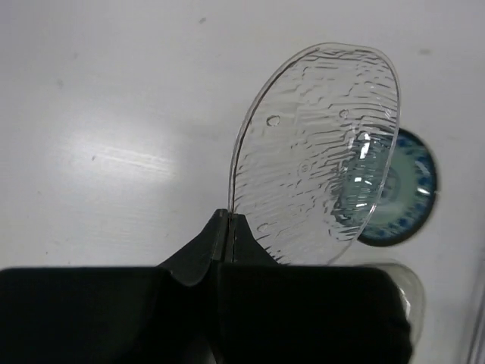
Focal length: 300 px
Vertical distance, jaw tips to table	7.4 inches.
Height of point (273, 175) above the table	6.4 inches.
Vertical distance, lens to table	13.2 inches.
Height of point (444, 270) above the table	0.0 inches.
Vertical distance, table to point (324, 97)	6.5 inches.
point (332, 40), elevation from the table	0.0 inches.
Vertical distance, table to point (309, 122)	6.5 inches.
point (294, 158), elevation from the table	6.4 inches.
